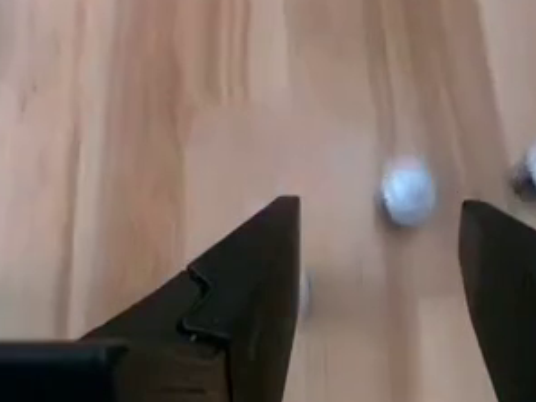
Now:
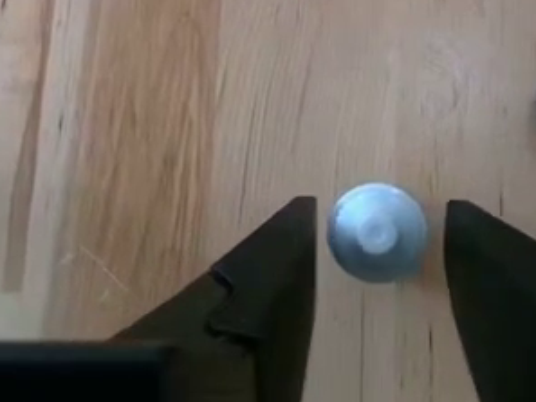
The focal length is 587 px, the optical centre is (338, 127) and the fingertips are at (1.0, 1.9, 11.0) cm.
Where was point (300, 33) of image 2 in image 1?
[235, 178]
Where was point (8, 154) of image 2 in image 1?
[51, 264]
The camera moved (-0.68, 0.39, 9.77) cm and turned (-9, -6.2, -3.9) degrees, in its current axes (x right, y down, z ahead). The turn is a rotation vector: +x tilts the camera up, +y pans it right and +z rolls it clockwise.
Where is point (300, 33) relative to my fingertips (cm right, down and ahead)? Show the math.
Match in image 1: (235, 178)
Lens distortion: small
Without the rotation = (235, 178) rotated by (9, 6.2, 3.9) degrees = (300, 81)
Shift in y = 81 - 33 = 48 px
Pixels from centre = 81 - 127 = -46 px
Depth = (focal length · move down - pixels from centre · move ahead) / shift = (587 · 0.39 - (-46) · 9.77) / 48 = (228.93 - (-449.42)) / 48 = 678.35 / 48 = 14.1 cm
Right of the camera = (x - centre x) · depth / focal length = (300 - 338) · 14.1 / 587 = -0.9 cm
Down from the camera = (y - centre y) · depth / focal length = (33 - 127) · 14.1 / 587 = -2.3 cm
From the fingertips = (right, down, depth) - fingertips = (-0.9, -2.3, 14.1) - (1.0, 1.9, 11.0) = (-1.9, -4.2, 3.1) cm
Between the fingers? no
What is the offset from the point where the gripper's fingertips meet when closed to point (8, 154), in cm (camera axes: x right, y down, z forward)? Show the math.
Match in image 1: (51, 264)
Lens distortion: small
Without the rotation = (51, 264) rotated by (9, 6.2, 3.9) degrees = (126, 149)
Shift in x = 126 - 8 = 118 px
Pixels from centre = 126 - 338 = -212 px
Depth = (focal length · move right - pixels from centre · move ahead) / shift = (587 · (-0.68) - (-212) · 9.77) / 118 = (-399.16 - (-2071.24)) / 118 = 1672.08 / 118 = 14.2 cm
Right of the camera = (x - centre x) · depth / focal length = (8 - 338) · 14.2 / 587 = -8.0 cm
Down from the camera = (y - centre y) · depth / focal length = (154 - 127) · 14.2 / 587 = 0.7 cm
From the fingertips = (right, down, depth) - fingertips = (-8.0, 0.7, 14.2) - (1.0, 1.9, 11.0) = (-9.0, -1.2, 3.2) cm
Between the fingers? no
